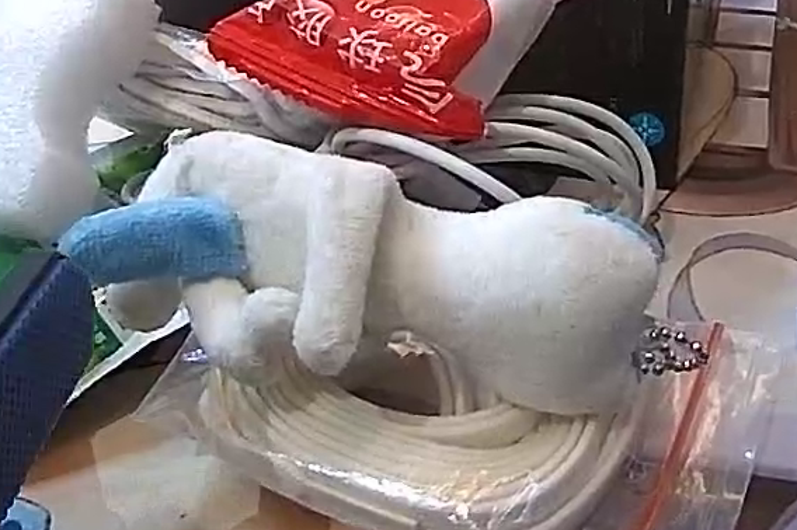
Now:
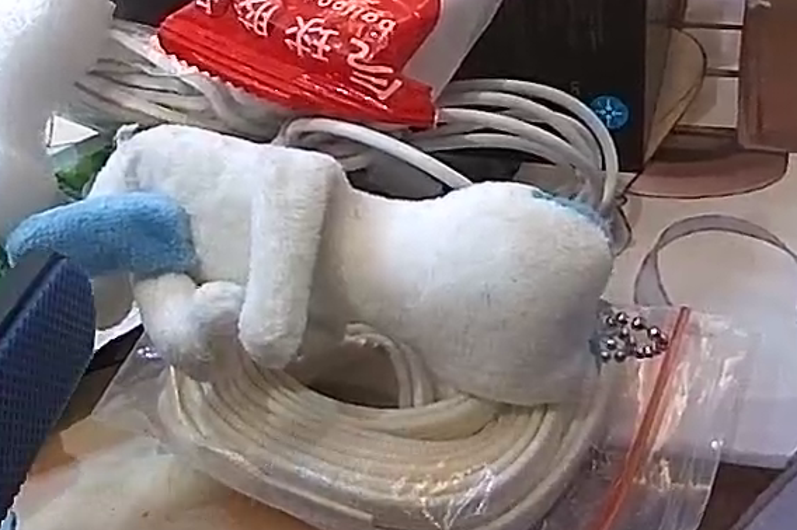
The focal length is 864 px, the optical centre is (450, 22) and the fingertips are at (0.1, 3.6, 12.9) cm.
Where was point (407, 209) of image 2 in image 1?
[461, 221]
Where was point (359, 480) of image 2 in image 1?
[403, 486]
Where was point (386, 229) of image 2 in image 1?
[440, 240]
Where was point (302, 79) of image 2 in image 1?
[352, 89]
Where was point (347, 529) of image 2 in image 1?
out of view
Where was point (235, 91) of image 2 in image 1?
[282, 99]
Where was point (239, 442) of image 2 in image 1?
[283, 446]
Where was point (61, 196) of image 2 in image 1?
[104, 198]
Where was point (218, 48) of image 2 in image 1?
[268, 55]
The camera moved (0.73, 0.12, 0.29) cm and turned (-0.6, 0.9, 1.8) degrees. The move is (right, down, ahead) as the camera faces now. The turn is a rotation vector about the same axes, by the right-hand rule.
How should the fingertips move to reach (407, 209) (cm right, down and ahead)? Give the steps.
Same point in image 1: (461, 221)
Lens distortion: small
Without the rotation = (461, 221) rotated by (0.6, -0.9, -1.8) degrees = (454, 211)
Disparity in x = 454 - 407 = 47 px
Pixels from centre = 454 - 450 = 4 px
Depth = (focal length × move right - pixels from centre × move ahead) / disparity = (864 × 0.73 - 4 × 0.29) / 47 = (630.72 - 1.16) / 47 = 629.56 / 47 = 13.4 cm
Right of the camera = (x - centre x) × depth / focal length = (407 - 450) × 13.4 / 864 = -0.7 cm
Down from the camera = (y - centre y) × depth / focal length = (209 - 22) × 13.4 / 864 = 2.9 cm
Offset = (right, down, depth) - fingertips = (-0.7, 2.9, 13.4) - (0.1, 3.6, 12.9) = (-0.8, -0.7, 0.5) cm
Between the fingers? maybe
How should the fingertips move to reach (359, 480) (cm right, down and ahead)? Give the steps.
Same point in image 1: (403, 486)
Lens distortion: too large to triangulate
Depth by eye ≈ 12.3 cm
Right of the camera ≈ -1.4 cm
Down from the camera ≈ 7.3 cm
Offset = (right, down, depth) - fingertips = (-1.4, 7.3, 12.3) - (0.1, 3.6, 12.9) = (-1.5, 3.7, -0.6) cm
Between the fingers? no
